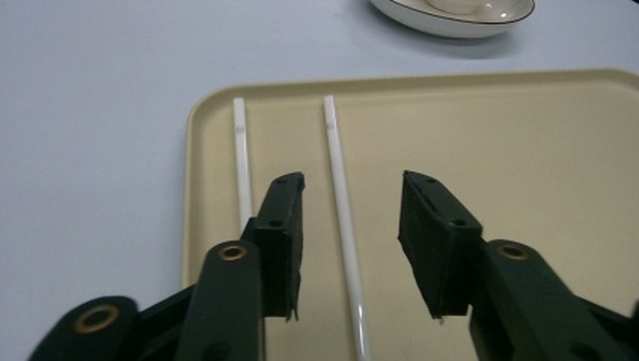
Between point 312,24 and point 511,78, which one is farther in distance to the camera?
point 312,24

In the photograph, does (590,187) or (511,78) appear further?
(511,78)

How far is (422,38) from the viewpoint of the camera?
31.9cm

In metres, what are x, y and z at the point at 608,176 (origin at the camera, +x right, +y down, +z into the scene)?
(0.189, -0.003, 0.213)

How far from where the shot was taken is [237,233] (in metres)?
0.157

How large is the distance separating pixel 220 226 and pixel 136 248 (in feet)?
0.128

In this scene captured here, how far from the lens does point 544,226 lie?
7.14 inches

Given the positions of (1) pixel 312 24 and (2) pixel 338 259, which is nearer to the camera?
(2) pixel 338 259

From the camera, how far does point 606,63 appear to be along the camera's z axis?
1.052 feet

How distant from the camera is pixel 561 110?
25.6 cm

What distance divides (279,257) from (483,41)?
0.345 m

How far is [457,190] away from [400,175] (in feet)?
0.113

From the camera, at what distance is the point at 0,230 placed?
150 millimetres

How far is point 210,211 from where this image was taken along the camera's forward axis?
16.4cm

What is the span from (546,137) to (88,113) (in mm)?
311

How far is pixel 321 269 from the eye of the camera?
0.152 m

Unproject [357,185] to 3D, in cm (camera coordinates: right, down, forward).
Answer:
(2.2, 0.3, 18.6)
